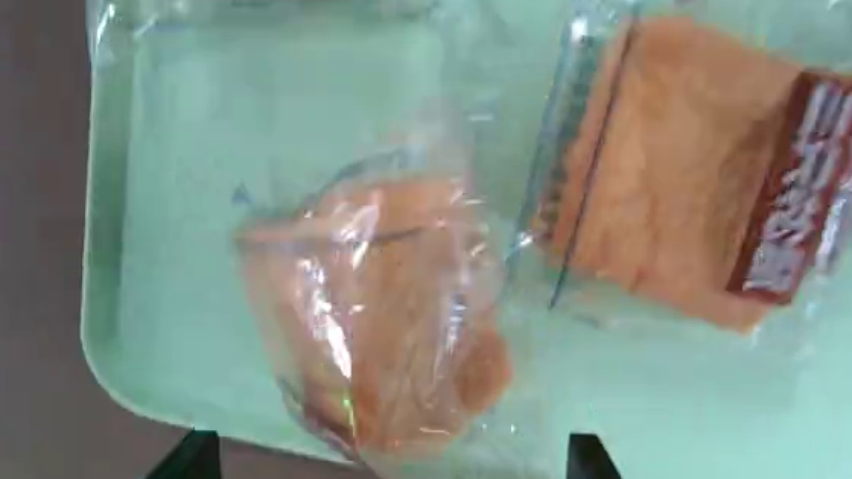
Query: Drag the green tray at 772,447 horizontally toward the nearest side edge of the frame. Which of its sides is at the front, right or left?
(a) left (b) right
Result: b
Query: Does the left side of the frame lie nearer to the green tray at 772,447 than the right side does?
(a) yes (b) no
Result: b
